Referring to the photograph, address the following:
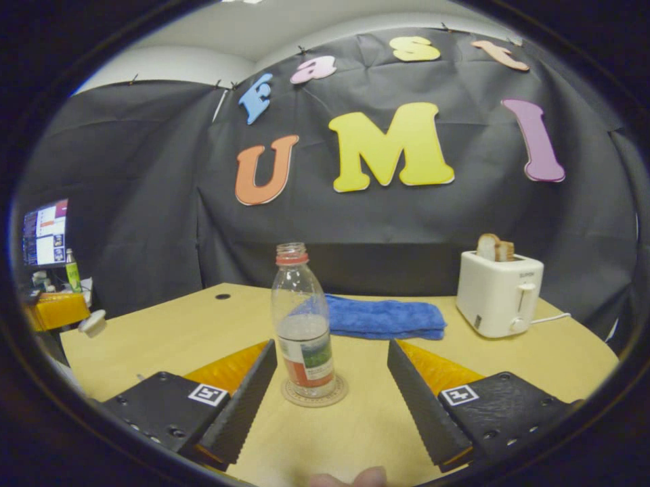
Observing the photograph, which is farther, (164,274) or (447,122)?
(164,274)

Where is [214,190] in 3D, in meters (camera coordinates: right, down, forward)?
(-0.560, -0.307, 0.977)

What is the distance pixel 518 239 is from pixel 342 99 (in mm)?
782

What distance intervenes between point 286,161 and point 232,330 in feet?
2.219

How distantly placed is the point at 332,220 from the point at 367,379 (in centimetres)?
51.5

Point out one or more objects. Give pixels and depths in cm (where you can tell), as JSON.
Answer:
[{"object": "monitor", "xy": [45, 231]}, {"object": "folded blue cloth", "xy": [383, 316], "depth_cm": 44.9}, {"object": "white toaster", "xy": [497, 294], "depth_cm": 27.2}, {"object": "wooden table", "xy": [183, 331], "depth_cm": 39.3}, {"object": "round coaster", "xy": [316, 402], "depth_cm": 20.7}, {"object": "clear water bottle", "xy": [304, 325]}]

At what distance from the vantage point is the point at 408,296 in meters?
0.602

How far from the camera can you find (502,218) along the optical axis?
422 millimetres

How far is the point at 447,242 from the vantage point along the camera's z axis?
1.666 ft

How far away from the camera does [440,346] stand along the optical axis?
0.314 meters

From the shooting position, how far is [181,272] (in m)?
0.951

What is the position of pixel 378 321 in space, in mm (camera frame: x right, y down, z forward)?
(112, 188, 425)

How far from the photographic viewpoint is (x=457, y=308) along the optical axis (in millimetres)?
460

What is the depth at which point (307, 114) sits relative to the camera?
73.4 cm

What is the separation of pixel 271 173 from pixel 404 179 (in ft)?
1.691

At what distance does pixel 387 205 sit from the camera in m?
0.583

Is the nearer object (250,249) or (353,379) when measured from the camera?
(353,379)

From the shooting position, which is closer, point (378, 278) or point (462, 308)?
point (462, 308)
